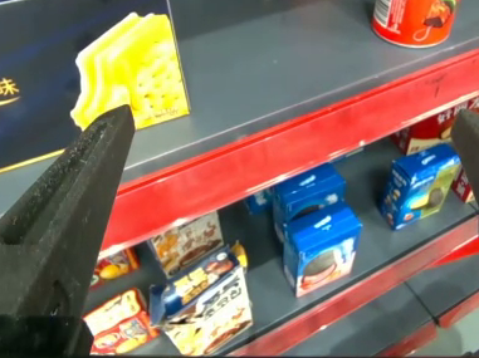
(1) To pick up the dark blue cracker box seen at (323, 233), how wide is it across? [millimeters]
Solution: 115mm.
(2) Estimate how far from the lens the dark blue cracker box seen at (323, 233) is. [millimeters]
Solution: 522mm.
